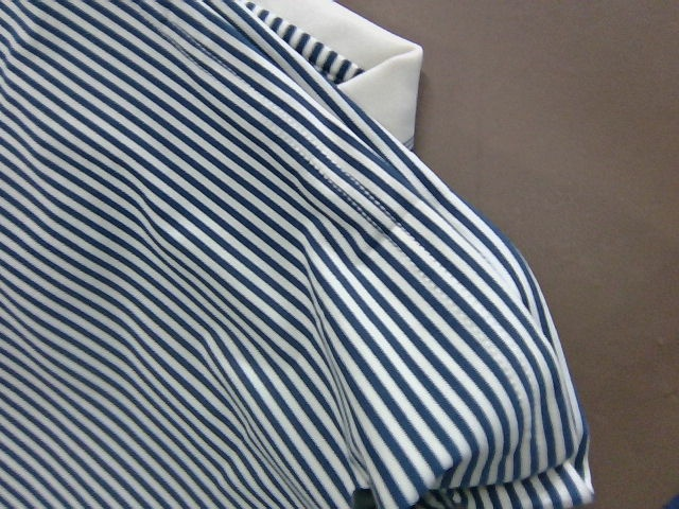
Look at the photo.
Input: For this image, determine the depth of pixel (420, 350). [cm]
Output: About 15.4cm.
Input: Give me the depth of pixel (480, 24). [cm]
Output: About 20.9cm.
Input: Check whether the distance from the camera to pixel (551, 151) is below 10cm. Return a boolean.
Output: False
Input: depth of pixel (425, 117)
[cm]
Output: About 21.2cm.
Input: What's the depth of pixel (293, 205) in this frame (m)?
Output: About 0.192m.
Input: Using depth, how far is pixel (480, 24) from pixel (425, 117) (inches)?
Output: About 1.8in.
